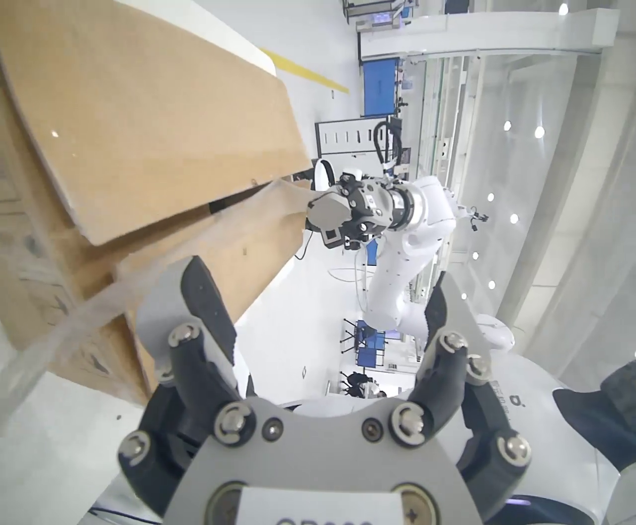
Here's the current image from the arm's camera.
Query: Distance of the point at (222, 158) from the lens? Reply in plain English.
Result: The camera sees the point at (222, 158) at a depth of 18.3 cm.
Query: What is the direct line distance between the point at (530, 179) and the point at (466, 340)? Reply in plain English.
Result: The Euclidean distance from the point at (530, 179) to the point at (466, 340) measures 686.9 cm.
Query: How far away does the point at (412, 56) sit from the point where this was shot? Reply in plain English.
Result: The estimated depth of the point at (412, 56) from the camera is 481.9 cm.
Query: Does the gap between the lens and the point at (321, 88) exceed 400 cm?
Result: nope
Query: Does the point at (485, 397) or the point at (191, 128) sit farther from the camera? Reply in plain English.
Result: As for the point at (485, 397) and the point at (191, 128), the farther away is the point at (191, 128).
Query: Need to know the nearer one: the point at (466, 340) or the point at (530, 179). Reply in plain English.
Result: For the point at (466, 340) versus the point at (530, 179), closer to the camera is the point at (466, 340).
